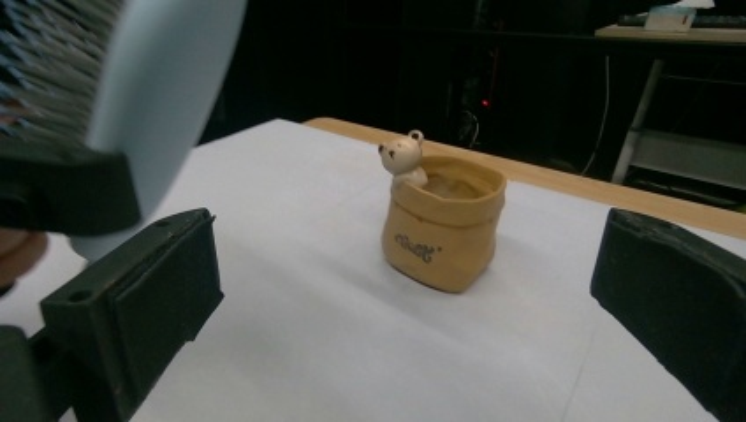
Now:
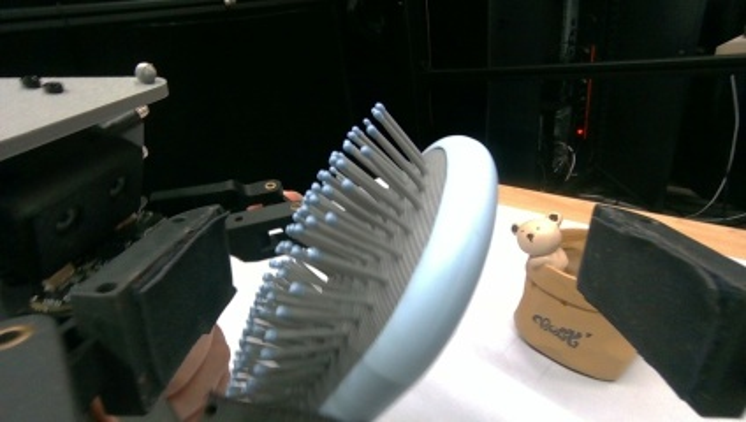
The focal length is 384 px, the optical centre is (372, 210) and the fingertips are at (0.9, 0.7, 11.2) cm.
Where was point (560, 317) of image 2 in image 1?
[417, 234]
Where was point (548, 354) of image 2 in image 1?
[407, 272]
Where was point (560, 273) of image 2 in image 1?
[419, 190]
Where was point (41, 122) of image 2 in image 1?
out of view
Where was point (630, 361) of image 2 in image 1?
[478, 274]
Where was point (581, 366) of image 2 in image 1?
[433, 281]
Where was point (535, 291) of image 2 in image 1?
[397, 210]
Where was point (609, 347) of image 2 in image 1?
[458, 260]
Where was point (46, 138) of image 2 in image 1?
out of view
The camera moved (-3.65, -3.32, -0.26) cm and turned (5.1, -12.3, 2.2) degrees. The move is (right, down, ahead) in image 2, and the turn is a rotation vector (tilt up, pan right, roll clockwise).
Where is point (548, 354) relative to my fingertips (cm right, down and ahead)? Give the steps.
In image 1: (407, 272)
Lens distortion: small
Without the rotation = (407, 272) rotated by (-5.1, 12.3, -2.2) degrees = (498, 308)
Parallax in x = 498 - 548 = -50 px
Pixels from centre = 498 - 372 = 126 px
Depth = (focal length * move right - pixels from centre * move ahead) / parallax = (384 * (-3.65) - 126 * (-0.26)) / (-50) = (-1401.6 - (-32.76)) / (-50) = -1368.84 / (-50) = 27.4 cm
Right of the camera = (x - centre x) * depth / focal length = (548 - 372) * 27.4 / 384 = 12.6 cm
Down from the camera = (y - centre y) * depth / focal length = (354 - 210) * 27.4 / 384 = 10.3 cm
From the fingertips = (right, down, depth) - fingertips = (12.6, 10.3, 27.4) - (0.9, 0.7, 11.2) = (11.7, 9.6, 16.2) cm
Between the fingers? no
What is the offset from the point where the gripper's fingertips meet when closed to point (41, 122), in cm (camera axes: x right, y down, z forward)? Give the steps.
In image 1: out of view, so can't triangulate
Depth by eye ~ 10.4 cm
Right of the camera = (x - centre x) * depth / focal length = (41 - 372) * 10.4 / 384 = -9.0 cm
Down from the camera = (y - centre y) * depth / focal length = (122 - 210) * 10.4 / 384 = -2.4 cm
From the fingertips = (right, down, depth) - fingertips = (-9.0, -2.4, 10.4) - (0.9, 0.7, 11.2) = (-9.9, -3.1, -0.8) cm
Between the fingers? no
